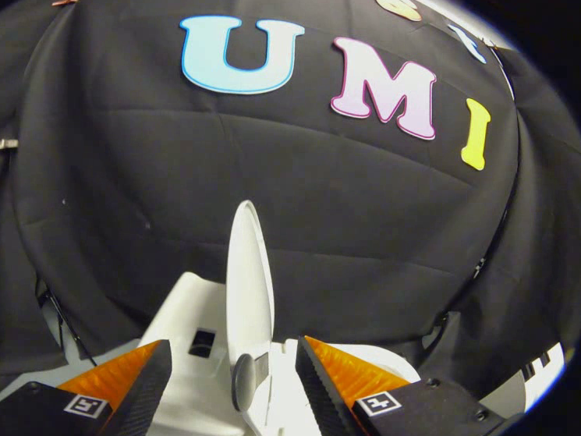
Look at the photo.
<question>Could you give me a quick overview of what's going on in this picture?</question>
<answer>A gripper with orange and black fingers reaches in from the bottom of a wide-angle view, with a thin, upright white object between its fingers and more white plastic-looking parts behind. A black cloth hangs across the background, decorated with colourful cut-out letters.</answer>
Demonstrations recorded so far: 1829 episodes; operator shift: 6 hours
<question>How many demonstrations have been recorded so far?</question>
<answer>So far, 1829 episodes have been recorded.</answer>
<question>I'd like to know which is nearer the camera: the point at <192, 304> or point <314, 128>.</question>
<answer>It looks like the point at <192, 304> is nearer.</answer>
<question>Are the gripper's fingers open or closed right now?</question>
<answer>Open, with a gap between them.</answer>
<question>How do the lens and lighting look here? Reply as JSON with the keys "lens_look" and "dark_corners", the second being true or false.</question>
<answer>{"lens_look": "wide-angle, fisheye-like", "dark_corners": true}</answer>
